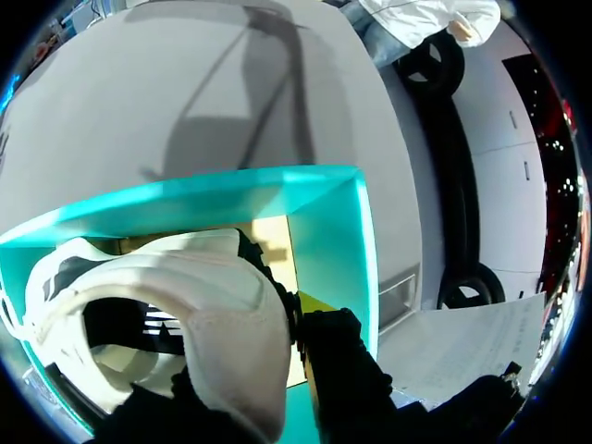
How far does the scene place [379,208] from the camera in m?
0.297

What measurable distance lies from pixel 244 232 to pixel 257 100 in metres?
0.184

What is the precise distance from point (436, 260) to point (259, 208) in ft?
6.808

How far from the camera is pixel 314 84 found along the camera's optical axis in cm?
26.6

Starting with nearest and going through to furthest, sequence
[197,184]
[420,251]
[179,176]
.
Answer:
[197,184], [179,176], [420,251]

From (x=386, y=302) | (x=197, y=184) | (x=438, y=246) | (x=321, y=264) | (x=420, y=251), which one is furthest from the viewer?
(x=438, y=246)

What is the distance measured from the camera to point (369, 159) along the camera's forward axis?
11.60 inches

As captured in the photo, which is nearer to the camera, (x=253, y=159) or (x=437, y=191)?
(x=253, y=159)

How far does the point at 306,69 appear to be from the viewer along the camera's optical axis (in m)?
0.264

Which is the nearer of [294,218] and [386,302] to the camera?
[294,218]

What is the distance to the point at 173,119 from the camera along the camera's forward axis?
7.77 inches

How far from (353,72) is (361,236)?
0.377m

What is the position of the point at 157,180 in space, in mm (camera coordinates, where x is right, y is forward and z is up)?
(-157, 192, 48)

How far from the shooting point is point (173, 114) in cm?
19.7

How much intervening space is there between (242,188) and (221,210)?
53mm

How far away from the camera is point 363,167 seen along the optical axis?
0.949ft

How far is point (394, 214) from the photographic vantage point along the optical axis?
31.0 cm

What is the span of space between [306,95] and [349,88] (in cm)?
10.4

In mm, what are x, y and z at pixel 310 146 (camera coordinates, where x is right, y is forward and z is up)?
(29, 259, 104)

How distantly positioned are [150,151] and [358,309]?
275 mm

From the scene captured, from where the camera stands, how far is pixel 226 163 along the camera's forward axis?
221 mm

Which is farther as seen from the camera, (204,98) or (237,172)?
(204,98)

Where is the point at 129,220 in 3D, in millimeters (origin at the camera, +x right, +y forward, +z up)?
(-108, 101, 1)
